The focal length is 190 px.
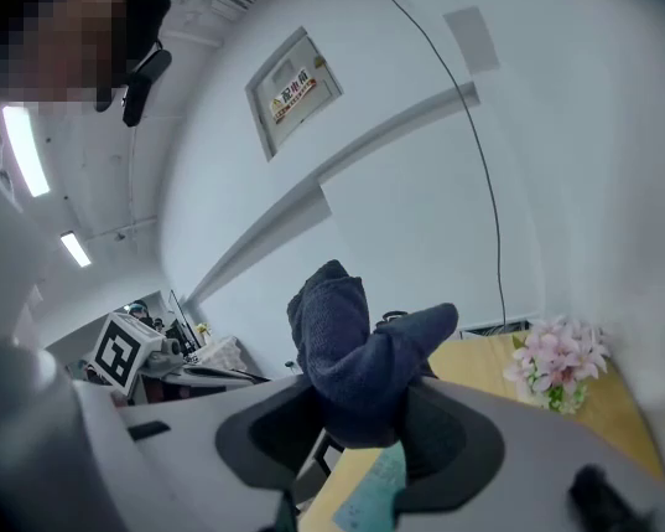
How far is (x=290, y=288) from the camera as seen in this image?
1.299m

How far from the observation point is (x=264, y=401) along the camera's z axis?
0.207 feet

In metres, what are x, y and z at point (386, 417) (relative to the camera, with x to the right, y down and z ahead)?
(0.025, 0.075, 0.073)

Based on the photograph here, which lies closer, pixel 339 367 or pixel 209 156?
pixel 339 367

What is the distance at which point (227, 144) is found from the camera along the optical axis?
1.110 m

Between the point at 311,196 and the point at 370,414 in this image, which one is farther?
the point at 311,196

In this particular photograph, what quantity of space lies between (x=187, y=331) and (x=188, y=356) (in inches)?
61.21

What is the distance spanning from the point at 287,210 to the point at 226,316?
183.8 centimetres

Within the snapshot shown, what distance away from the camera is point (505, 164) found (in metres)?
0.396

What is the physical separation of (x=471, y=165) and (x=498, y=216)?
18.4 cm

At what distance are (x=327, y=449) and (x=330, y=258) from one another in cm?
85.8

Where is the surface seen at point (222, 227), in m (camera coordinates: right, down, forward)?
(-0.849, -0.303, 1.361)

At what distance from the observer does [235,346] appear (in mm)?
2079

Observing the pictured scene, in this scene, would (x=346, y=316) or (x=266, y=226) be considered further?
(x=266, y=226)

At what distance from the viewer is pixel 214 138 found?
1.200 meters

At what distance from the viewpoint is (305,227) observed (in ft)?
3.533

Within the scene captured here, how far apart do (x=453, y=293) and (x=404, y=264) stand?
218 millimetres

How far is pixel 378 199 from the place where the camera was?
681mm

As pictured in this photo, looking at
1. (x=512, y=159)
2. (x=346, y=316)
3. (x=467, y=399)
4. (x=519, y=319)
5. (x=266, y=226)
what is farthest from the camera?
(x=266, y=226)

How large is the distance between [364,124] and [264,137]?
2.079 ft

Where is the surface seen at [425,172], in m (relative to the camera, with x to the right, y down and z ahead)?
(0.304, -0.321, 0.557)

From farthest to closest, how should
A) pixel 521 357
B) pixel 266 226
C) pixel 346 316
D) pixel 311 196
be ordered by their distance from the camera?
pixel 266 226 > pixel 311 196 > pixel 521 357 > pixel 346 316

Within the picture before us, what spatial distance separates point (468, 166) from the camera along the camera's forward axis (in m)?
0.470
